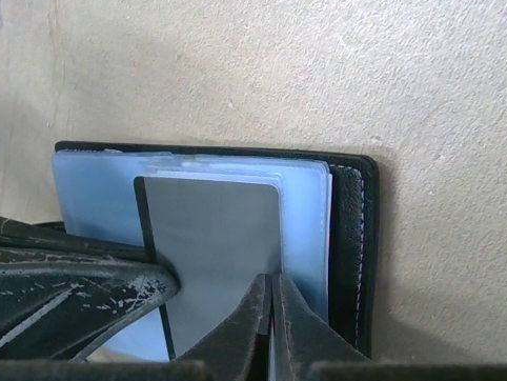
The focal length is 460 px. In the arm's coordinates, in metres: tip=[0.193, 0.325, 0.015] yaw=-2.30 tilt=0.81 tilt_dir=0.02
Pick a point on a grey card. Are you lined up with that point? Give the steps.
Grey card: at (211, 222)
Spot straight below the gripper: (287, 274)
Error right in the picture ~ -0.023 m
Error up in the picture ~ 0.017 m
Picture right, in the arm's axes = (cos(yaw), sin(yaw)) = (cos(-2.30), sin(-2.30)) = (-0.666, -0.746)
Picture up, in the arm's axes = (-sin(yaw), cos(yaw)) = (0.746, -0.666)
Move = error right * picture right + error up * picture up = -0.023 * (-0.666, -0.746) + 0.017 * (0.746, -0.666) = (0.028, 0.006) m
New position = tip + move = (0.193, 0.325) + (0.028, 0.006) = (0.221, 0.331) m
Distance to move = sqrt(0.028**2 + 0.006**2) = 0.029 m
Lined up (within 0.02 m)? 0.029 >= 0.02, so no
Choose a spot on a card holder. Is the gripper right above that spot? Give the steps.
Card holder: at (353, 167)
Spot straight below the gripper: (287, 274)
Error right in the picture ~ 0.026 m
Error up in the picture ~ 0.041 m
Picture right, in the arm's axes = (cos(yaw), sin(yaw)) = (cos(-2.30), sin(-2.30)) = (-0.666, -0.746)
Picture up, in the arm's axes = (-sin(yaw), cos(yaw)) = (0.746, -0.666)
Move = error right * picture right + error up * picture up = 0.026 * (-0.666, -0.746) + 0.041 * (0.746, -0.666) = (0.013, -0.047) m
New position = tip + move = (0.193, 0.325) + (0.013, -0.047) = (0.206, 0.278) m
Distance to move = sqrt(0.013**2 + (-0.047)**2) = 0.049 m
Lined up (within 0.02 m)? 0.049 >= 0.02, so no
